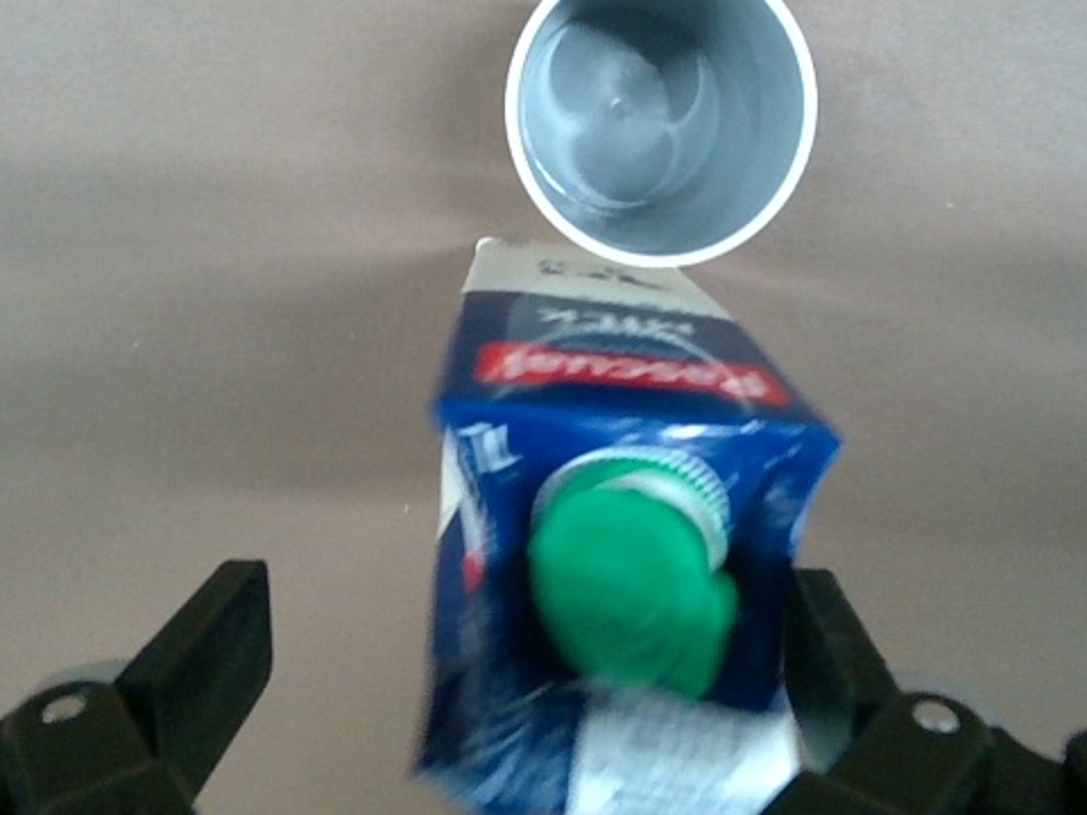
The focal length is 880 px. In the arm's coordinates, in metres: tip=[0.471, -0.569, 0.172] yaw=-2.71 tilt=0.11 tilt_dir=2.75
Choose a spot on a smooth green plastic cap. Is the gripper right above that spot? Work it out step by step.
Smooth green plastic cap: pixel (630, 585)
Spot straight below the gripper: (529, 615)
Gap right in the image ~ 0.016 m
Gap up in the image ~ 0.020 m
Image right, in the arm's axes = (cos(yaw), sin(yaw)) = (cos(-2.71), sin(-2.71)) = (-0.908, -0.418)
Image up, in the arm's axes = (-sin(yaw), cos(yaw)) = (0.418, -0.908)
Move = gap right * image right + gap up * image up = 0.016 * (-0.908, -0.418) + 0.020 * (0.418, -0.908) = (-0.006, -0.025) m
Target = tip + move = (0.471, -0.569) + (-0.006, -0.025) = (0.465, -0.594) m
Distance to move = sqrt((-0.006)**2 + (-0.025)**2) = 0.026 m
Lined up (within 0.02 m)? 0.026 >= 0.02, so no
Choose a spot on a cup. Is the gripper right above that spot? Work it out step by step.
Cup: pixel (662, 105)
Spot straight below the gripper: (529, 615)
Gap right in the image ~ 0.053 m
Gap up in the image ~ 0.099 m
Image right, in the arm's axes = (cos(yaw), sin(yaw)) = (cos(-2.71), sin(-2.71)) = (-0.908, -0.418)
Image up, in the arm's axes = (-sin(yaw), cos(yaw)) = (0.418, -0.908)
Move = gap right * image right + gap up * image up = 0.053 * (-0.908, -0.418) + 0.099 * (0.418, -0.908) = (-0.007, -0.112) m
Target = tip + move = (0.471, -0.569) + (-0.007, -0.112) = (0.464, -0.681) m
Distance to move = sqrt((-0.007)**2 + (-0.112)**2) = 0.112 m
Lined up (within 0.02 m)? 0.112 >= 0.02, so no
